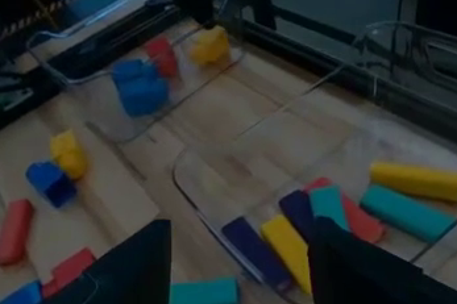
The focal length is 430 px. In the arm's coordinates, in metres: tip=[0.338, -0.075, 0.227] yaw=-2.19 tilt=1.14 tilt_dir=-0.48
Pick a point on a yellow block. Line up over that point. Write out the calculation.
Yellow block: at (412, 180)
Going straight down, the gripper lands: below the image
Error right in the image ~ 0.112 m
Error up in the image ~ 0.178 m
Image right, in the arm's axes = (cos(yaw), sin(yaw)) = (cos(-2.19), sin(-2.19)) = (-0.580, -0.814)
Image up, in the arm's axes = (-sin(yaw), cos(yaw)) = (0.814, -0.580)
Move = error right * image right + error up * image up = 0.112 * (-0.580, -0.814) + 0.178 * (0.814, -0.580) = (0.080, -0.194) m
Goal = tip + move = (0.338, -0.075) + (0.080, -0.194) = (0.418, -0.269) m
Length of the move = sqrt(0.080**2 + (-0.194)**2) = 0.210 m
Lined up before moving (within 0.02 m)? 0.210 >= 0.02, so no
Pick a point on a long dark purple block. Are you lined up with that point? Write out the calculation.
Long dark purple block: at (237, 232)
Going straight down, the gripper lands: below the image
Error right in the image ~ -0.042 m
Error up in the image ~ 0.154 m
Image right, in the arm's axes = (cos(yaw), sin(yaw)) = (cos(-2.19), sin(-2.19)) = (-0.580, -0.814)
Image up, in the arm's axes = (-sin(yaw), cos(yaw)) = (0.814, -0.580)
Move = error right * image right + error up * image up = -0.042 * (-0.580, -0.814) + 0.154 * (0.814, -0.580) = (0.150, -0.055) m
Goal = tip + move = (0.338, -0.075) + (0.150, -0.055) = (0.488, -0.130) m
Length of the move = sqrt(0.150**2 + (-0.055)**2) = 0.160 m
Lined up (within 0.02 m)? 0.160 >= 0.02, so no
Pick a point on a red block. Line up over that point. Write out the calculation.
Red block: at (8, 254)
Going straight down, the gripper lands: below the image
Error right in the image ~ -0.277 m
Error up in the image ~ 0.167 m
Image right, in the arm's axes = (cos(yaw), sin(yaw)) = (cos(-2.19), sin(-2.19)) = (-0.580, -0.814)
Image up, in the arm's axes = (-sin(yaw), cos(yaw)) = (0.814, -0.580)
Move = error right * image right + error up * image up = -0.277 * (-0.580, -0.814) + 0.167 * (0.814, -0.580) = (0.297, 0.129) m
Goal = tip + move = (0.338, -0.075) + (0.297, 0.129) = (0.635, 0.054) m
Length of the move = sqrt(0.297**2 + 0.129**2) = 0.324 m
Lined up before moving (within 0.02 m)? 0.324 >= 0.02, so no
